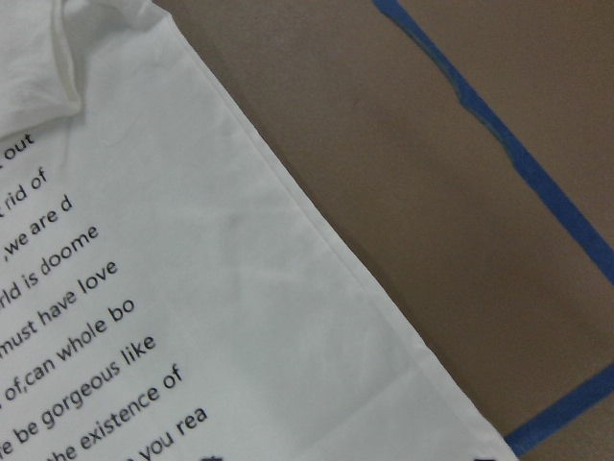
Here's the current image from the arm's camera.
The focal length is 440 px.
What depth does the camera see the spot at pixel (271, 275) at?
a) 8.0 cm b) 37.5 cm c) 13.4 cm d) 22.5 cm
d
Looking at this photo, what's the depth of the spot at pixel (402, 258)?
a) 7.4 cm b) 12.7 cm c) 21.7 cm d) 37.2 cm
c
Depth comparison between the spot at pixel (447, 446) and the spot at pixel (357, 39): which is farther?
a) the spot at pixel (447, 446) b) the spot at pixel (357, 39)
b
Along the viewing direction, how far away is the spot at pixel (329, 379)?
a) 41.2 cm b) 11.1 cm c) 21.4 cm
c
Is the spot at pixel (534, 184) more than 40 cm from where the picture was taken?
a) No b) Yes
a
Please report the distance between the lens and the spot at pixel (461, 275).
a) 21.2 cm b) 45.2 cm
a
